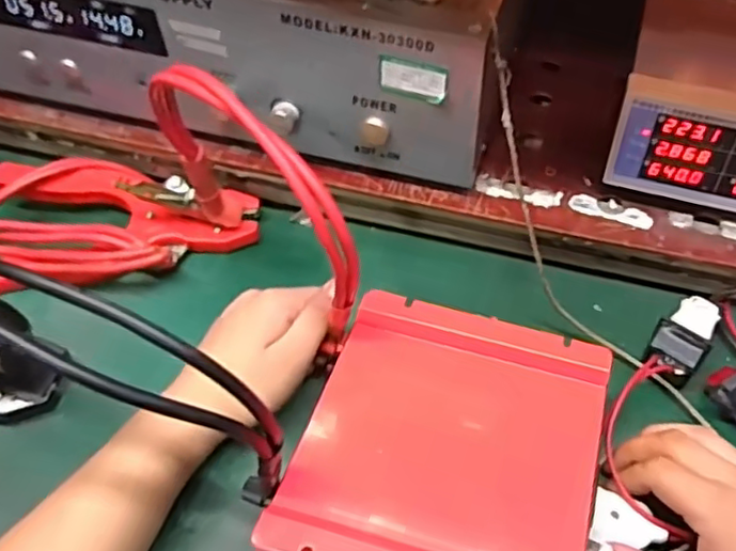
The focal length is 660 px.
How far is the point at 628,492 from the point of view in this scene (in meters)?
0.389

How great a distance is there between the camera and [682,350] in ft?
1.448

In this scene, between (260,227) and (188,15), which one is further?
(260,227)

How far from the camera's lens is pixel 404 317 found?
44.2 cm

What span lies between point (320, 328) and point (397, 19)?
0.207 m

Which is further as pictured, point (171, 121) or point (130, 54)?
point (130, 54)

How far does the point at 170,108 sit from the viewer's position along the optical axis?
45.3cm

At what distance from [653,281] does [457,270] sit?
0.162 meters

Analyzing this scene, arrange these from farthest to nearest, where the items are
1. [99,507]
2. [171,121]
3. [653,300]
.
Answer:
[653,300] → [171,121] → [99,507]

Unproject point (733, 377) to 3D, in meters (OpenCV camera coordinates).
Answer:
(0.253, 0.071, 0.432)

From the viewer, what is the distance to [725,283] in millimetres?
487

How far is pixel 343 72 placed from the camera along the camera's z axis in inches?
18.30

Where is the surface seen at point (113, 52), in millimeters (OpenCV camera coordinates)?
(-187, -169, 524)

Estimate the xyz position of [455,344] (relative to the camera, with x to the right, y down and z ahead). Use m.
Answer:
(0.059, 0.045, 0.439)

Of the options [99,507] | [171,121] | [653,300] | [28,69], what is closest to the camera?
[99,507]

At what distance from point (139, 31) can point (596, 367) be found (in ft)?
1.311

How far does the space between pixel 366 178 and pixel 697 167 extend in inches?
10.01

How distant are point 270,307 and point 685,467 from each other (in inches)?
10.66

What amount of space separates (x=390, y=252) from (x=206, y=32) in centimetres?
21.9

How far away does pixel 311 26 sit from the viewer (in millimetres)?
444

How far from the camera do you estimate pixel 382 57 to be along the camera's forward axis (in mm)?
442

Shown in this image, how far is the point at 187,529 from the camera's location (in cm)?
43.3
